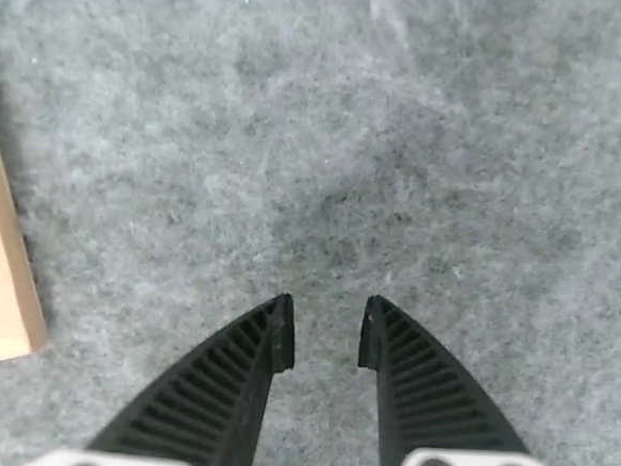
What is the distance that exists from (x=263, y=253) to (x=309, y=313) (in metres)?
0.022

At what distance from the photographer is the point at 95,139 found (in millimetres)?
134

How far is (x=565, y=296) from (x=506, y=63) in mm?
70

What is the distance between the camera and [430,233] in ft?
0.451

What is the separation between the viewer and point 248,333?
112 mm

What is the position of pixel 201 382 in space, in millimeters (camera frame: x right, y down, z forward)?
(-21, 29, 93)

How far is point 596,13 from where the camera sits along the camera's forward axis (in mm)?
131

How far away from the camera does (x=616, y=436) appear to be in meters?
0.145

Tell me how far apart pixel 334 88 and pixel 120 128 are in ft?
0.195

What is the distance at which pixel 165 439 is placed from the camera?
79mm

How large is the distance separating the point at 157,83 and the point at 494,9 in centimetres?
9.4

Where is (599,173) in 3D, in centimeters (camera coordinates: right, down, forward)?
(8.3, -1.7, 13.6)

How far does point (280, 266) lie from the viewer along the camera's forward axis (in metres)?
0.138

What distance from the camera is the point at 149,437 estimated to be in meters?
0.079

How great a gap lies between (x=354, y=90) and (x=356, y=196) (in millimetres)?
29

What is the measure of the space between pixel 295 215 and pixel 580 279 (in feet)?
0.282

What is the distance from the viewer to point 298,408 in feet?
0.466

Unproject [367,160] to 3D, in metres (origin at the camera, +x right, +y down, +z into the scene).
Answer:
(0.016, -0.021, 0.135)
